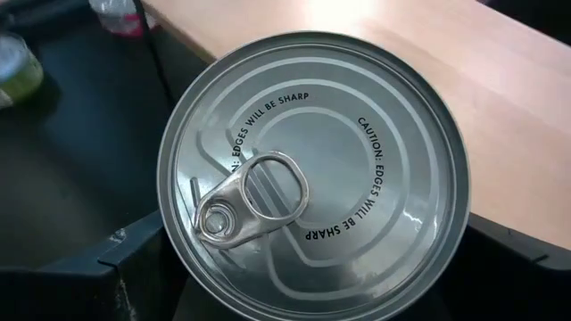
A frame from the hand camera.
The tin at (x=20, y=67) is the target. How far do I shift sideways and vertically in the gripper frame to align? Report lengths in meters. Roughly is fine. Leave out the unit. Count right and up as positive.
[-0.30, 0.04]
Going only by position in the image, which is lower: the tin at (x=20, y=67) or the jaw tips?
the jaw tips
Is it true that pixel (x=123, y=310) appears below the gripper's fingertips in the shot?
yes
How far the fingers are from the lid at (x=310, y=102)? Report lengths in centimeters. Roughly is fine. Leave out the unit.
4
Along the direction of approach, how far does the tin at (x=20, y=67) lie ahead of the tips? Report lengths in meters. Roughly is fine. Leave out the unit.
0.23
